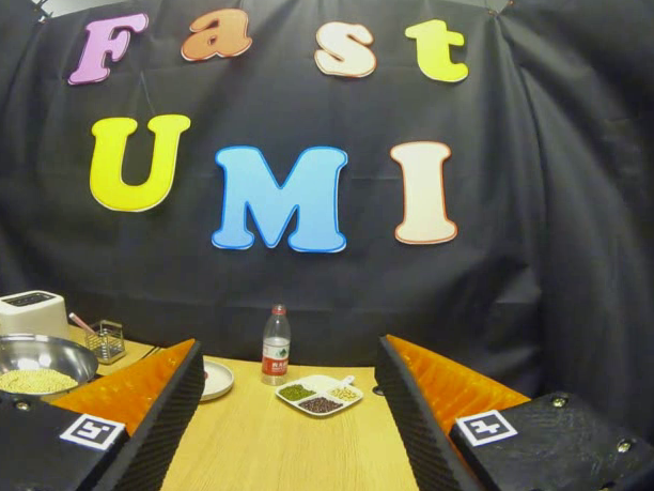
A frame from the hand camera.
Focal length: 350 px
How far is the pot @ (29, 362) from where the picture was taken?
443 mm
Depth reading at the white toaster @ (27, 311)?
540 mm
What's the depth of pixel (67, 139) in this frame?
809 mm
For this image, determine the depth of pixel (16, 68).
688 mm
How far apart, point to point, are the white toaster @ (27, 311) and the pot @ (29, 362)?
164 mm
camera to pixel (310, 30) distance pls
919 mm
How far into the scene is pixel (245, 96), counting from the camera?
898 mm
